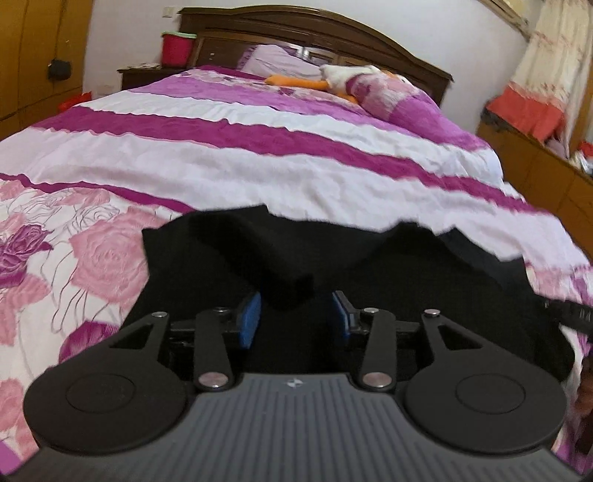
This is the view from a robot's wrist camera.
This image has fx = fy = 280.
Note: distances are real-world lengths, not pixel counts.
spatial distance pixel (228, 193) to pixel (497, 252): 40.2 centimetres
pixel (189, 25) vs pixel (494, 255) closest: pixel (494, 255)
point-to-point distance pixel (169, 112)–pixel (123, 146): 29.7 centimetres
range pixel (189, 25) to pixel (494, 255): 220.5 centimetres
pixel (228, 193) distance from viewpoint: 30.7 centimetres
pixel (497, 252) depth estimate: 35.1 centimetres
